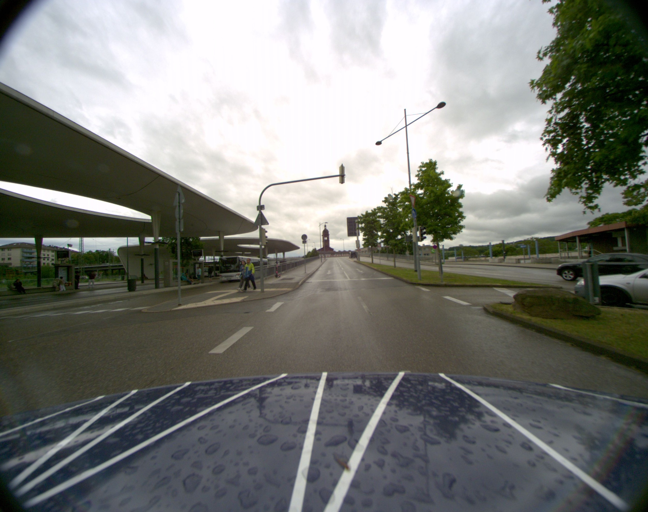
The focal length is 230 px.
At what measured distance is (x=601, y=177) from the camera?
4.97 metres

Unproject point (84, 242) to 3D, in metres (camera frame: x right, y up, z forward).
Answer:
(-69.23, 4.47, 65.37)

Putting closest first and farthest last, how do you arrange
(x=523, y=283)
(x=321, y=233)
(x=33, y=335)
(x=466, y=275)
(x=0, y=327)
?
(x=33, y=335) → (x=0, y=327) → (x=523, y=283) → (x=466, y=275) → (x=321, y=233)

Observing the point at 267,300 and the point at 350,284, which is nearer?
the point at 267,300

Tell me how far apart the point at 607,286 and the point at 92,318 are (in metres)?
15.8

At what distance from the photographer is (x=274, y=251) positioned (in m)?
75.5

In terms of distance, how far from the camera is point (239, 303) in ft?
29.2

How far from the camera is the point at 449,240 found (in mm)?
14278

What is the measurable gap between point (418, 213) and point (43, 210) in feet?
97.3

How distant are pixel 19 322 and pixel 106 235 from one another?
93.1ft

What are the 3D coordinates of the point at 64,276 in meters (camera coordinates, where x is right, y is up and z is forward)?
(-24.67, -1.69, 21.52)

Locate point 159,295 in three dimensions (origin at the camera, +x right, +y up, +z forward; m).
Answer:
(-11.05, -2.47, 15.19)

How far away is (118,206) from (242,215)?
1053 cm

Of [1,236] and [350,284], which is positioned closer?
[350,284]

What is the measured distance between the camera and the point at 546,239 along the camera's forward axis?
73.2m

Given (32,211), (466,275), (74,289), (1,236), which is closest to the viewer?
(466,275)

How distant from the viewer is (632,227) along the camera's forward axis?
1824 centimetres

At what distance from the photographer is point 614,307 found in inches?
242

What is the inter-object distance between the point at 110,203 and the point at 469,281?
26.7 metres

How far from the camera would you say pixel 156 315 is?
749cm

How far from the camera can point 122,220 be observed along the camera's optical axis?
24427 mm

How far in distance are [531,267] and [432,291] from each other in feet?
72.2
